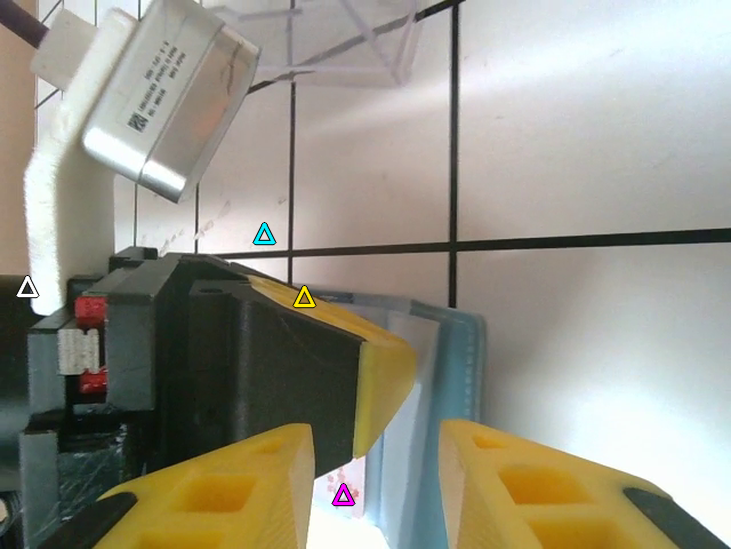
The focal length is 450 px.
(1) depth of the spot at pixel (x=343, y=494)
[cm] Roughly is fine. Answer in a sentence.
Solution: The spot at pixel (x=343, y=494) is at a depth of 20cm.
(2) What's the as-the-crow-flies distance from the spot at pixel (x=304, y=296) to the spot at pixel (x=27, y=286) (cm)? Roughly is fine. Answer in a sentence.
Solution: A straight line from the spot at pixel (x=304, y=296) to the spot at pixel (x=27, y=286) would be 8cm long.
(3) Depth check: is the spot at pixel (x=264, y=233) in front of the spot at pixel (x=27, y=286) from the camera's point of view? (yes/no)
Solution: No.
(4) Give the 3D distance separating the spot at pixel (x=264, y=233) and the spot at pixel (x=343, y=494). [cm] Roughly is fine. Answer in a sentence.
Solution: Measured point to point, the spot at pixel (x=264, y=233) and the spot at pixel (x=343, y=494) are 14cm apart.
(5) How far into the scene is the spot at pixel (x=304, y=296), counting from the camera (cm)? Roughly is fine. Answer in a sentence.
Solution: Along the camera's viewing axis, the spot at pixel (x=304, y=296) is 16cm out.
